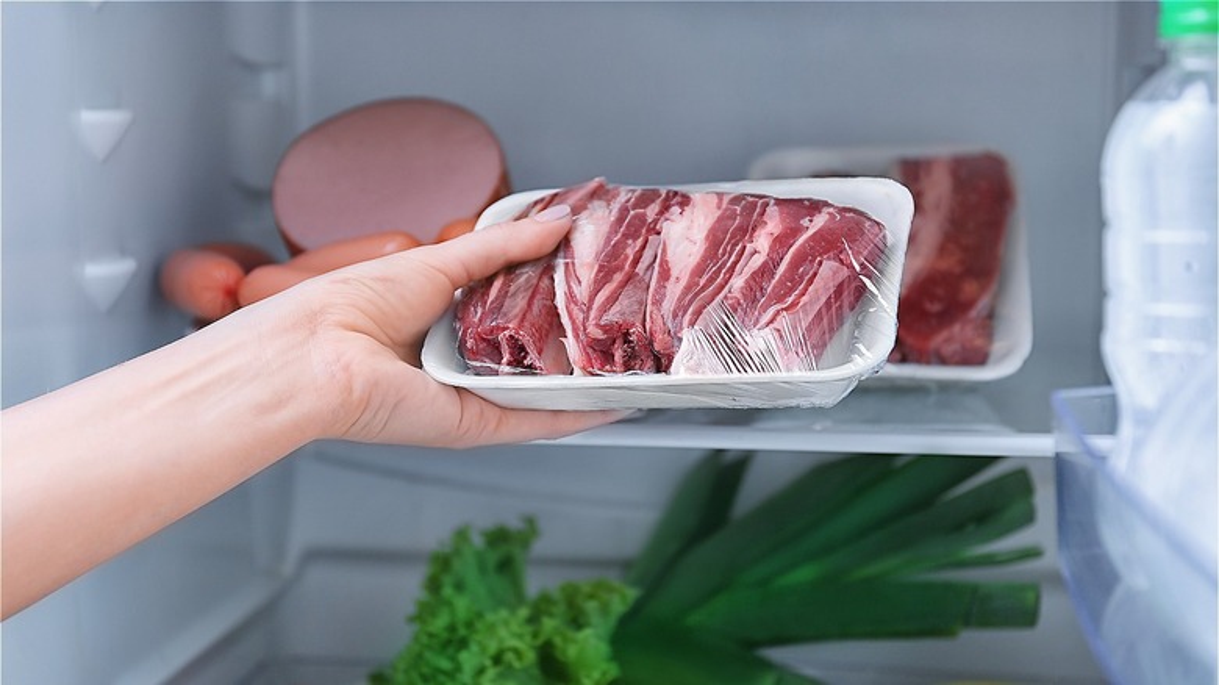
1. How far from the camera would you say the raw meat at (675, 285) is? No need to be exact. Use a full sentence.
The raw meat at (675, 285) is at a depth of 82 cm.
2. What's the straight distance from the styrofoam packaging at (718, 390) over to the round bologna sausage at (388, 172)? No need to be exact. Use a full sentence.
The real-world distance between the styrofoam packaging at (718, 390) and the round bologna sausage at (388, 172) is approximately 29 cm.
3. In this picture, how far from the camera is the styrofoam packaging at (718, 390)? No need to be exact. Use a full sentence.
Relative to the camera, the styrofoam packaging at (718, 390) sits at a depth of 78 cm.
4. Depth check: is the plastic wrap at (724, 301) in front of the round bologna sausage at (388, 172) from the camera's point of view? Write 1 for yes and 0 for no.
1
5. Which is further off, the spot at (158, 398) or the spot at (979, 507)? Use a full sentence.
In terms of distance to the camera, between the spot at (158, 398) and the spot at (979, 507) the larger belongs to the spot at (979, 507).
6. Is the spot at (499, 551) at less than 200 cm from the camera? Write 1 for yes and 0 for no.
1
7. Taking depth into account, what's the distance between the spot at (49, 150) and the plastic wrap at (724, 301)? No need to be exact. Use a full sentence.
Between the spot at (49, 150) and the plastic wrap at (724, 301), the distance is 33 cm.
